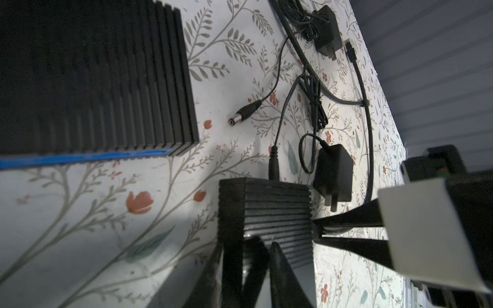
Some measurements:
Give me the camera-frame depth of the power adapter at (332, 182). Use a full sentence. The distance from the camera to the power adapter at (332, 182) is 17.7 cm.
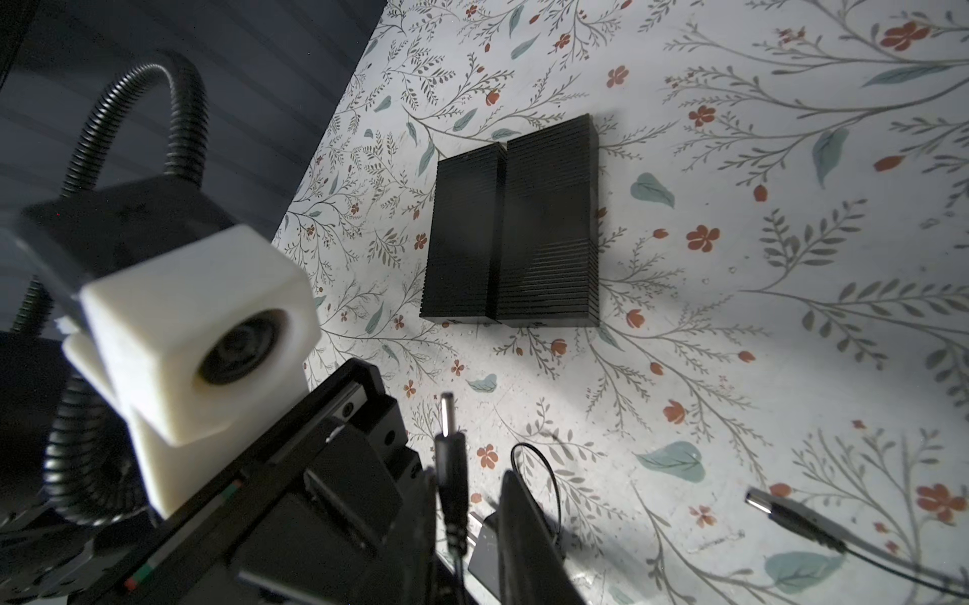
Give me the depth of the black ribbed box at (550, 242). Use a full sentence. The distance from the camera to the black ribbed box at (550, 242) is 23.7 cm.
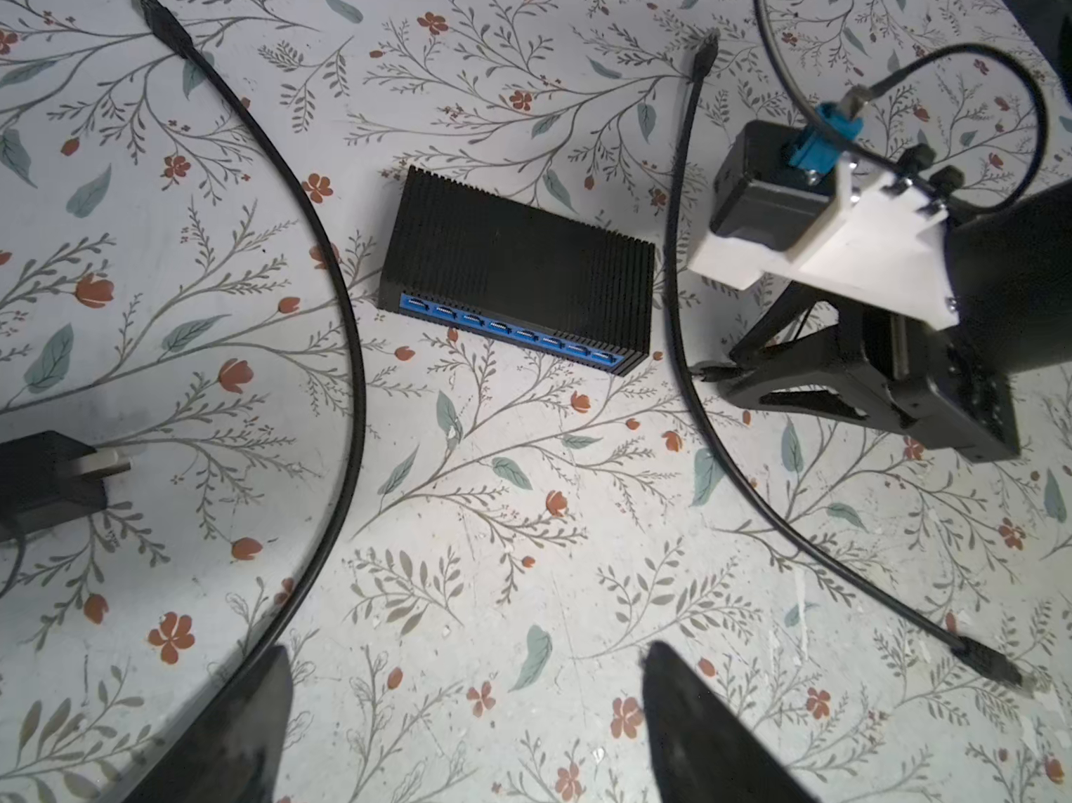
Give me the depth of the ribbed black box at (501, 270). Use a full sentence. The distance from the camera to the ribbed black box at (501, 270) is 24.0 cm.
